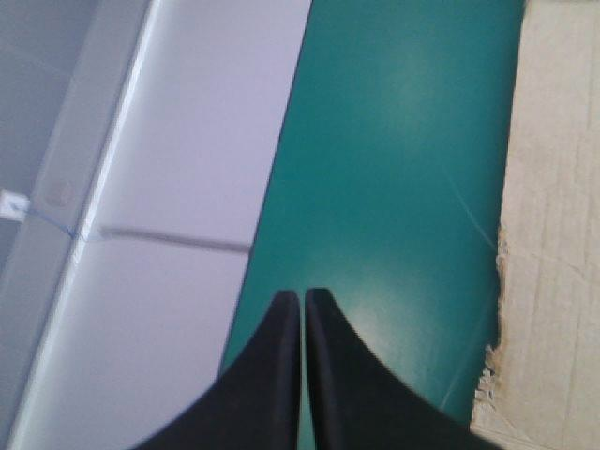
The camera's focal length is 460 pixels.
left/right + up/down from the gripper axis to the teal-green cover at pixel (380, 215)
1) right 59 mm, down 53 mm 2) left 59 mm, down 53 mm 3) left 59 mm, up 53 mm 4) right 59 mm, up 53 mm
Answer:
1)
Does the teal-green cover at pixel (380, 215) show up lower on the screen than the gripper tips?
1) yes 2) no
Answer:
2)
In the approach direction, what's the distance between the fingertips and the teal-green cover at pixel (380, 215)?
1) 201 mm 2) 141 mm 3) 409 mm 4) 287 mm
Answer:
1)
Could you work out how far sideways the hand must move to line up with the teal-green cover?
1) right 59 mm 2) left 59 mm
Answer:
1)
